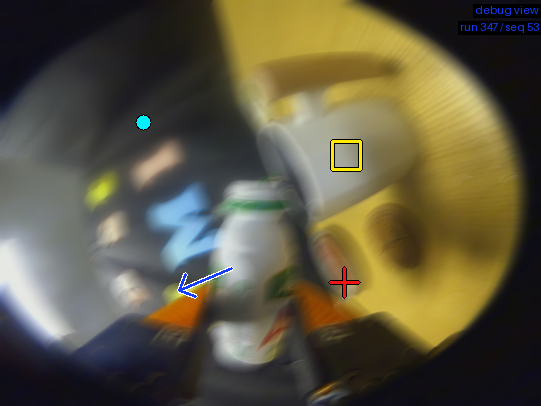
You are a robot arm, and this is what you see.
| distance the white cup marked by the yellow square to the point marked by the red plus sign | 16.3 inches. |
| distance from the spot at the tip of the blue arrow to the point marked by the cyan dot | 41.4 inches. |
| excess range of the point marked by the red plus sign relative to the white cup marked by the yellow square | 11.5 inches. |
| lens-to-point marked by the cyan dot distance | 30.3 inches. |
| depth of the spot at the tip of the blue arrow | 27.6 inches. |
